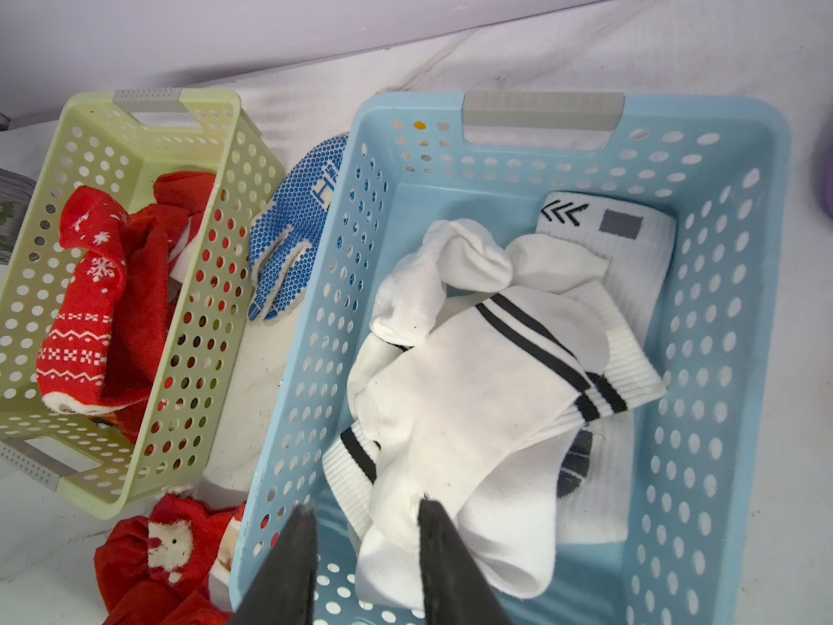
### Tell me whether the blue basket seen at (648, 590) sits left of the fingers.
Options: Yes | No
No

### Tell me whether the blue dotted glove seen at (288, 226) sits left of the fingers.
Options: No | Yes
Yes

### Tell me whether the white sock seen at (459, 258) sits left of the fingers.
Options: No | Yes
No

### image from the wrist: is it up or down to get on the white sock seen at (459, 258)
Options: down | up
up

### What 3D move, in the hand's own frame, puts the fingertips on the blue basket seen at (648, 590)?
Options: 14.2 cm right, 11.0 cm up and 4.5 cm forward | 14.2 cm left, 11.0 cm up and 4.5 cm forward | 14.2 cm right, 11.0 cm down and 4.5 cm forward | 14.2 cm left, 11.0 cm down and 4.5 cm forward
14.2 cm right, 11.0 cm down and 4.5 cm forward

